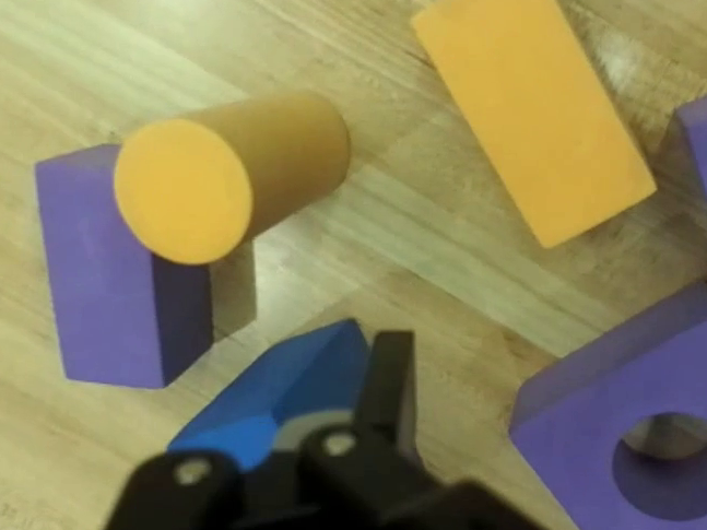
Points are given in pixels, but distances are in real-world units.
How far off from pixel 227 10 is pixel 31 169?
0.332ft

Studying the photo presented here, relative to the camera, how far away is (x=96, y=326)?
0.284 m

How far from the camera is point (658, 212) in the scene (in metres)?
0.251

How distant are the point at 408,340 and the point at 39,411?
0.256m

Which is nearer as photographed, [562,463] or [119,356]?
[562,463]

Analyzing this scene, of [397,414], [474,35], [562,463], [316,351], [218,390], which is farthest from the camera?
[218,390]

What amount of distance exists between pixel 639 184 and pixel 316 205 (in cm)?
11.9

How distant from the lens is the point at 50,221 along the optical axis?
0.277 metres

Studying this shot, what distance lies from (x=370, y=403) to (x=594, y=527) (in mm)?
156

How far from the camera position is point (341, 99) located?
27.6 cm

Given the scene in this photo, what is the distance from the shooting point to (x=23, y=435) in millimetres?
364

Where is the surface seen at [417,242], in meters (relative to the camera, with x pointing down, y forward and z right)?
(-0.008, 0.282, 0.023)

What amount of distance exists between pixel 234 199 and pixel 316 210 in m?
0.082

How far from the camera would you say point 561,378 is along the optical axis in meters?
0.257

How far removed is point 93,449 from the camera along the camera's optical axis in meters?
0.355

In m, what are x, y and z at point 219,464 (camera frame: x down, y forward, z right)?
(0.027, 0.111, -0.017)

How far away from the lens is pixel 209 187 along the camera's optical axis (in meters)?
0.212

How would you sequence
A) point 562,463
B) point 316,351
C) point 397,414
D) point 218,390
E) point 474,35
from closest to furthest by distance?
point 397,414 → point 474,35 → point 562,463 → point 316,351 → point 218,390

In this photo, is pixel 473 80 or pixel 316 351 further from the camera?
pixel 316 351

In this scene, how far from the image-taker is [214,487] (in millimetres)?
106

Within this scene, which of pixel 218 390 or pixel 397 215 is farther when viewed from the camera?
pixel 218 390

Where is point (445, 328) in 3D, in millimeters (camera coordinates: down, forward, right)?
(23, 288, 33)

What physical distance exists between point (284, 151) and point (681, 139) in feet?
0.384
